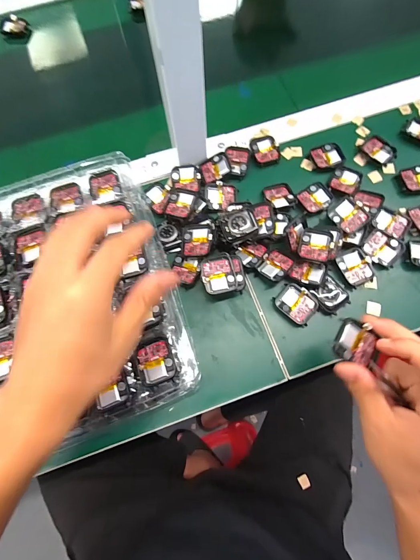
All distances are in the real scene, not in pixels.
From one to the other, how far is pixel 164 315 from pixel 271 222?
0.16m

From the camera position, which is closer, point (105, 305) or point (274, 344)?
point (105, 305)

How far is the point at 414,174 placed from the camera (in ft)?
1.26

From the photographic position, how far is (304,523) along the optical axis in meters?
0.39

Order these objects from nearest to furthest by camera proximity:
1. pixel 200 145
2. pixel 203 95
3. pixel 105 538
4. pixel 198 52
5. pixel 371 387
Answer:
1. pixel 371 387
2. pixel 198 52
3. pixel 203 95
4. pixel 200 145
5. pixel 105 538

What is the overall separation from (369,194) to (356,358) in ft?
0.77

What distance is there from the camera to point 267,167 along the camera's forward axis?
0.40m

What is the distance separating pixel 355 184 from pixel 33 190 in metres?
0.41

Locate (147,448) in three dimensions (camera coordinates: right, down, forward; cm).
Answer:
(-13.3, 35.6, 60.2)

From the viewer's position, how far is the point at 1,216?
345 millimetres

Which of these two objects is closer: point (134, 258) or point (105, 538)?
point (134, 258)

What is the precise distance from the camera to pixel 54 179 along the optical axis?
354mm

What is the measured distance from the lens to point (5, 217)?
34.4 centimetres

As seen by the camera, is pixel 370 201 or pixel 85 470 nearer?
pixel 370 201

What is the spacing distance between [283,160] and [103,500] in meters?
0.66

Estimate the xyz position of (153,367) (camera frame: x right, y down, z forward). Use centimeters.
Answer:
(-5.5, 8.6, 27.9)

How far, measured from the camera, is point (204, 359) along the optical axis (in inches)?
12.77

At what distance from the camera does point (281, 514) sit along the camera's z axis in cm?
38.4

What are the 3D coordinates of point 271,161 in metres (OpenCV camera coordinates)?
(0.086, -0.165, 0.397)

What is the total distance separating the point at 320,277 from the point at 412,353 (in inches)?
5.35

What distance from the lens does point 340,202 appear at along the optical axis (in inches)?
14.25

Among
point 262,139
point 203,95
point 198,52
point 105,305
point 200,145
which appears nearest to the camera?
point 105,305

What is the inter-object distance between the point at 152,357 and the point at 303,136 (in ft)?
1.20
